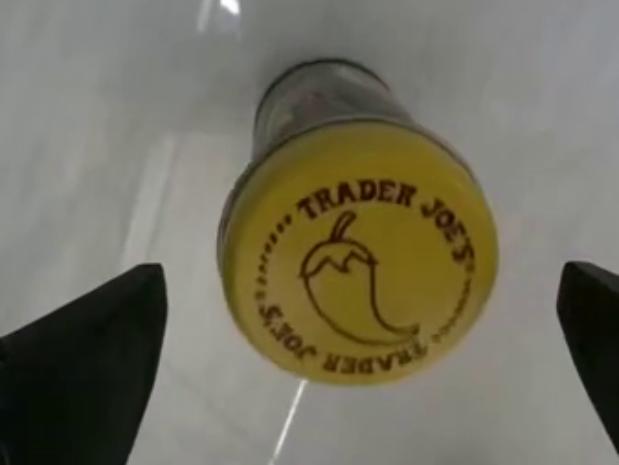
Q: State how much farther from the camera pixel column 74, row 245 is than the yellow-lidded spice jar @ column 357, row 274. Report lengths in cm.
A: About 12.2cm
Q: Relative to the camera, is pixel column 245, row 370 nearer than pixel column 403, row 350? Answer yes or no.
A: No
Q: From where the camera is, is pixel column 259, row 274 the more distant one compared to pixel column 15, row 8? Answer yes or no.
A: No
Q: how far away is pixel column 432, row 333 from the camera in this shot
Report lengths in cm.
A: About 10.4cm
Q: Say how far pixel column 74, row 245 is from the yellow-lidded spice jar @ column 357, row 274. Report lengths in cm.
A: About 15.4cm
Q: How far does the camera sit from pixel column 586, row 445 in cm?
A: About 25.9cm
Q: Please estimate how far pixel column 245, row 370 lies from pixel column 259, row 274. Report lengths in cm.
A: About 15.3cm
